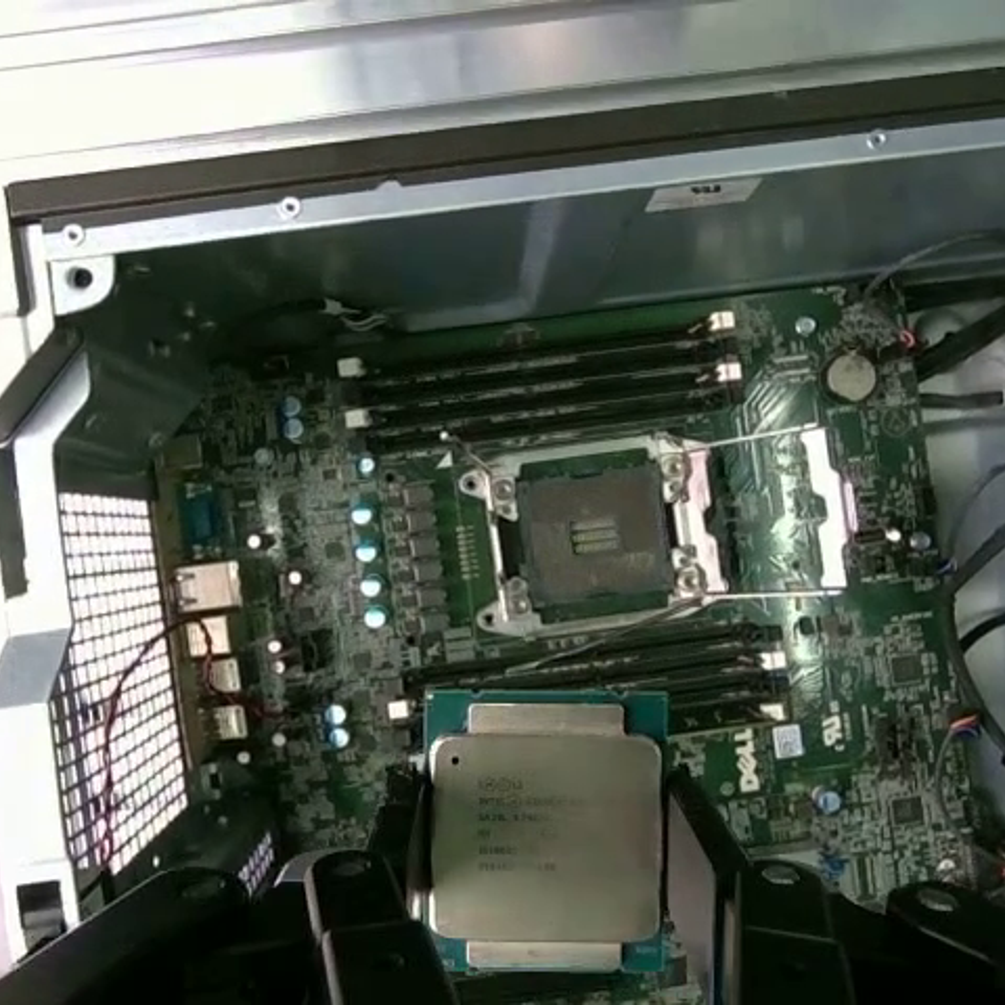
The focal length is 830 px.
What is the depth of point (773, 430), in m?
0.341
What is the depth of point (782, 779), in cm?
34.0
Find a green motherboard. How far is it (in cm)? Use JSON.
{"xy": [444, 507], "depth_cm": 33.8}
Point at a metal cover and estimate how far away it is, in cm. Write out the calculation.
Location: (547, 821)
Edge pixels: (545, 738), (545, 941)
Size in the image = 941 - 738 = 203 px
Physical size ≈ 3.6 cm
Distance = focal length × physical size / size in the image = 830 × 3.6 / 203 = 14.7 cm
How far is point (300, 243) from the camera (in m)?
0.225
